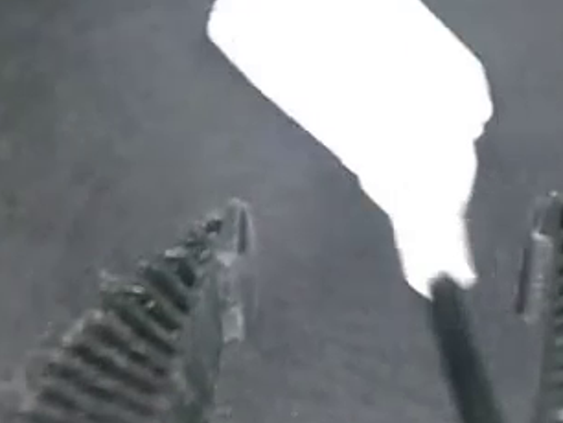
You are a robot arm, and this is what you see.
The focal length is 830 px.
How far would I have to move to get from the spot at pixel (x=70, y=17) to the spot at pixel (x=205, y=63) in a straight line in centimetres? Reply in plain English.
About 3 cm.

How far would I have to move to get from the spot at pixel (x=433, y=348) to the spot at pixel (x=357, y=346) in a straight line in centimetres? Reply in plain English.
About 2 cm.

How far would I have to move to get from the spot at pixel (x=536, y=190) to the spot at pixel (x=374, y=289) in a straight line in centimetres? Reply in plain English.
About 4 cm.

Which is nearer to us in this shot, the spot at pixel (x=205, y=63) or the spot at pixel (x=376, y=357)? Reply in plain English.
The spot at pixel (x=205, y=63) is closest.

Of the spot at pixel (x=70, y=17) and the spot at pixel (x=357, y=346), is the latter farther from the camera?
Yes

